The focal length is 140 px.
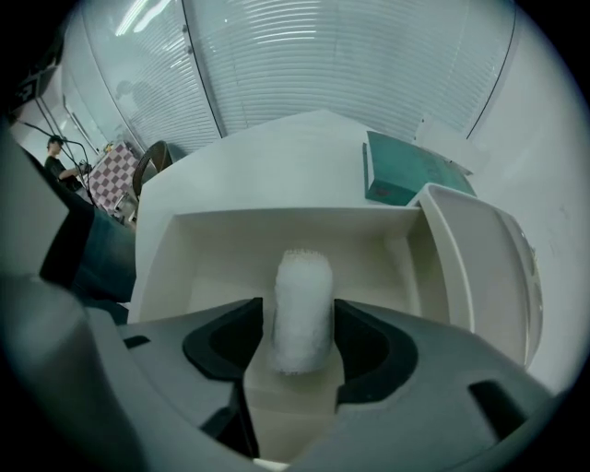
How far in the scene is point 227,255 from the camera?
143 millimetres

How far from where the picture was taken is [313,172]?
20.1cm

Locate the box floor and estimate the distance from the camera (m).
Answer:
(230,254), 0.143 m

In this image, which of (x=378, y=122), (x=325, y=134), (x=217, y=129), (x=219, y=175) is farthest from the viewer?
(x=217, y=129)

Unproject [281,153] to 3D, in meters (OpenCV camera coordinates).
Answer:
(-0.025, -0.145, 0.231)

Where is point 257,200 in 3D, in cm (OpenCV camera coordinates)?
(-5.1, -4.4, 17.9)

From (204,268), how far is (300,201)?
141mm

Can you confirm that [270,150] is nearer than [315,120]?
Yes

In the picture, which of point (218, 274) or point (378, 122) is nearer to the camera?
point (218, 274)

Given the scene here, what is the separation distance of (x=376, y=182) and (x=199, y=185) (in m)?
0.266

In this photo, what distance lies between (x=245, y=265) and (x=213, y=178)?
0.561ft

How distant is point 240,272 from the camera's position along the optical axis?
135 millimetres

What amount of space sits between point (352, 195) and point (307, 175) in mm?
73

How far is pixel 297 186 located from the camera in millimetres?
188

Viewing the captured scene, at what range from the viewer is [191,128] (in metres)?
0.583

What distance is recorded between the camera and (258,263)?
0.453 feet

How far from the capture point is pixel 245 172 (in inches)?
8.20

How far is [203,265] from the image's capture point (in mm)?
140
